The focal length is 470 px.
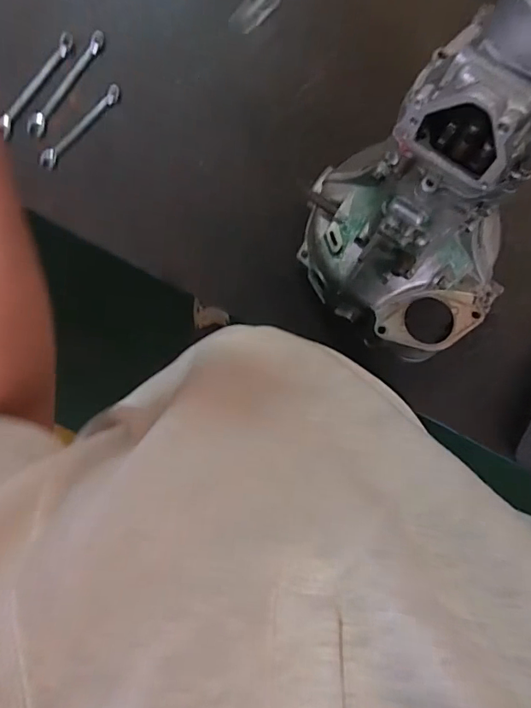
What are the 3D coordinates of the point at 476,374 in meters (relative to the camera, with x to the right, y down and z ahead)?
(0.345, 0.034, 0.774)

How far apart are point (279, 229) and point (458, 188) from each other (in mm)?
338

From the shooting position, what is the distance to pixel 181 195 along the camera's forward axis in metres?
0.729

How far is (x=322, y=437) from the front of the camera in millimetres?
280

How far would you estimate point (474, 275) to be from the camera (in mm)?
615

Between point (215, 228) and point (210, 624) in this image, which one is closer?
point (210, 624)

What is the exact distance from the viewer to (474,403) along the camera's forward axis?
30.58 inches

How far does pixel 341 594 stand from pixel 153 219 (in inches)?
26.13

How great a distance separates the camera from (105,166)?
2.350 feet

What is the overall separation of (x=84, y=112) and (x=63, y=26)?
0.403 feet

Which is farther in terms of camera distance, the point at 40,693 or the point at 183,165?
the point at 183,165

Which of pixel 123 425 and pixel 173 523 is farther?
pixel 123 425

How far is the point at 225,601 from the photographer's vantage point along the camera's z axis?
0.173 meters

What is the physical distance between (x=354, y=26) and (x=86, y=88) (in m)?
0.492

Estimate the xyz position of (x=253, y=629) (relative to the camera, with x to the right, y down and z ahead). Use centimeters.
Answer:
(-0.4, 9.8, 16.8)

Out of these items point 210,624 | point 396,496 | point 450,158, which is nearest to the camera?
point 210,624

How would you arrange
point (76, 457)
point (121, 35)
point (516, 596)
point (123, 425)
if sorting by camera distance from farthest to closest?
point (121, 35), point (123, 425), point (76, 457), point (516, 596)

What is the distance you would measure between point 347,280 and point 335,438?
0.363 meters

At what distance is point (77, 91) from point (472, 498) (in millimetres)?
765

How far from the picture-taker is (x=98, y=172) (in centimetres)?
71.7

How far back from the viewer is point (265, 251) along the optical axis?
0.715m

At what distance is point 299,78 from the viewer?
71.3 cm

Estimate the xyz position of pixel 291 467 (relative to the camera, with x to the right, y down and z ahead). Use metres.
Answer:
(0.014, 0.060, 0.252)
